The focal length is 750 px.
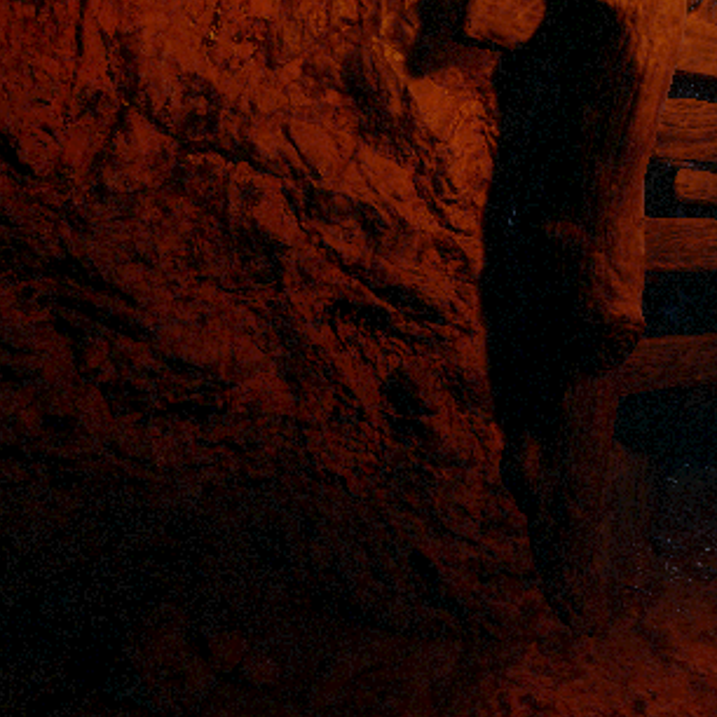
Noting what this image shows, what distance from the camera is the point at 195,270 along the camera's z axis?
2601 mm

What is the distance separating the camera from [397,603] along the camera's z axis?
300 centimetres

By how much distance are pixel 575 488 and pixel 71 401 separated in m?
1.79

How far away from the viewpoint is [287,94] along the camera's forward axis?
2.54 metres

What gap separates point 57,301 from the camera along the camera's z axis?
2.35 meters

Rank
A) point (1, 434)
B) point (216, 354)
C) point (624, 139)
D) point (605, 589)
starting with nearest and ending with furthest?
point (1, 434) < point (624, 139) < point (216, 354) < point (605, 589)

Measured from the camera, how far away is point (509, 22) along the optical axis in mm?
2562

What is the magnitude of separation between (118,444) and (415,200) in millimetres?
1389

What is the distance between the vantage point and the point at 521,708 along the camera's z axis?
2663mm

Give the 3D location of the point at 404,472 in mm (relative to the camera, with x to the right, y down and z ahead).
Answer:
(140, 396, 2972)

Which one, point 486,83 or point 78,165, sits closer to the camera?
point 78,165

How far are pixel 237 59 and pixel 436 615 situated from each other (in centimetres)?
209

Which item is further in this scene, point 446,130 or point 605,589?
point 605,589

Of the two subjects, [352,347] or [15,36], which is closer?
[15,36]

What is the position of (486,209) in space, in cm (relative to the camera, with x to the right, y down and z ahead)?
(46, -57, 286)

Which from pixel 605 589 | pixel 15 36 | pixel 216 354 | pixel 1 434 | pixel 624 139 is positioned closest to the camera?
pixel 15 36

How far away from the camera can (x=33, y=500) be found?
2513 mm

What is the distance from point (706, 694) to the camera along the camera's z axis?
292 centimetres

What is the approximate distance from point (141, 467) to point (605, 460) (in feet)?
5.39

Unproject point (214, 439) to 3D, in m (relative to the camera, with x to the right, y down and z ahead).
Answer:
(-0.56, 0.29, 2.85)

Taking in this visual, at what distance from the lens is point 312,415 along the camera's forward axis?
9.73 feet

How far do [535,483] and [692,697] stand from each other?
0.78 metres

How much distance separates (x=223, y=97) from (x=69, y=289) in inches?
32.6
